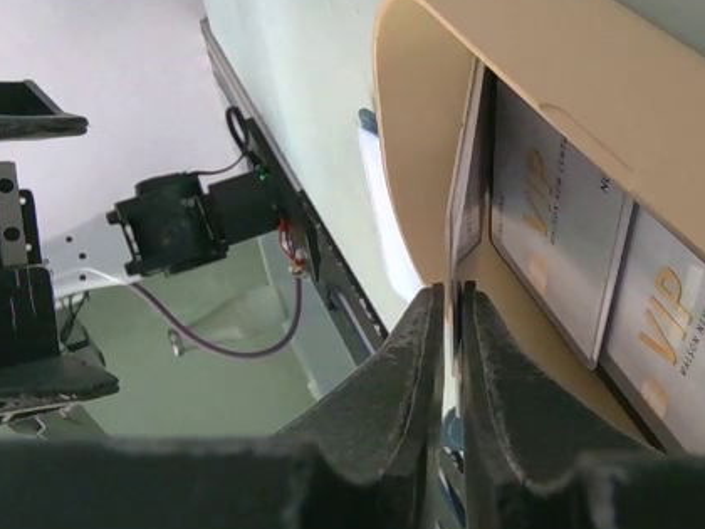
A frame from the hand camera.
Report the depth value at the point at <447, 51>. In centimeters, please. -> Around 19.3cm.
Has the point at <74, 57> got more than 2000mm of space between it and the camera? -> Nope.
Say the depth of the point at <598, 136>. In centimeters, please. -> Around 11.4cm.
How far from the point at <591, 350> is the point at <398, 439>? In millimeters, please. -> Around 121mm.
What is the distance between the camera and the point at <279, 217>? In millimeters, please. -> Around 706mm.
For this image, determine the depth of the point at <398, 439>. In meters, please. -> Around 0.076m.
